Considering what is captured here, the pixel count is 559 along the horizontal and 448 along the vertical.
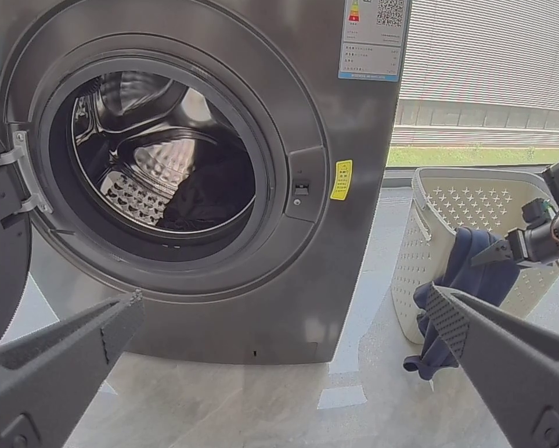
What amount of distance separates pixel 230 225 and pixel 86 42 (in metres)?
0.32

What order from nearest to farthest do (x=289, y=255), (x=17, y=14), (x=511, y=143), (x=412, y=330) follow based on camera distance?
(x=17, y=14), (x=289, y=255), (x=412, y=330), (x=511, y=143)

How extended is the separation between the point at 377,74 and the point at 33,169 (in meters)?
0.46

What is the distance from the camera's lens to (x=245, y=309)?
1.661 ft

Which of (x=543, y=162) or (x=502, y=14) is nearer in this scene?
(x=502, y=14)

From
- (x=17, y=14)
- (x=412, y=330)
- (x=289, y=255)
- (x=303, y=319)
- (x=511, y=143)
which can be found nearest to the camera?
(x=17, y=14)

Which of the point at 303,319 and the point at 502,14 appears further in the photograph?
the point at 502,14

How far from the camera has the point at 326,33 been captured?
0.795 ft

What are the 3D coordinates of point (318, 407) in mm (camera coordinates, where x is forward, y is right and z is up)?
(586, 77, -375)

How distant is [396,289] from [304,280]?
0.40 metres

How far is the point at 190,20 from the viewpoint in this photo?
0.776 feet

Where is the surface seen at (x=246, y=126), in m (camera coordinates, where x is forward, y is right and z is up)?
(0.308, -0.035, 0.102)

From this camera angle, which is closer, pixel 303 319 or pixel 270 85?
pixel 270 85

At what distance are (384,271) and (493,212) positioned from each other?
1.130 ft

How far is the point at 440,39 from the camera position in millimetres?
905

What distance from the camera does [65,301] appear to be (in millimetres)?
523

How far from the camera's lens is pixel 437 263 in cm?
52.6

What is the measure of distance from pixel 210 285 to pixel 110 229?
18.1 cm

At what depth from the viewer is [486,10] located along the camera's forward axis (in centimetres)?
82.7

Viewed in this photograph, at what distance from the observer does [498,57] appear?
950 mm

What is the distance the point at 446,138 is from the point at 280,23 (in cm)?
121.1

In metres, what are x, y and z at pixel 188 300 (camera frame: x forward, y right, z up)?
(0.495, -0.147, -0.128)

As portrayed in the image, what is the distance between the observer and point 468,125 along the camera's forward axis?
1.16 m
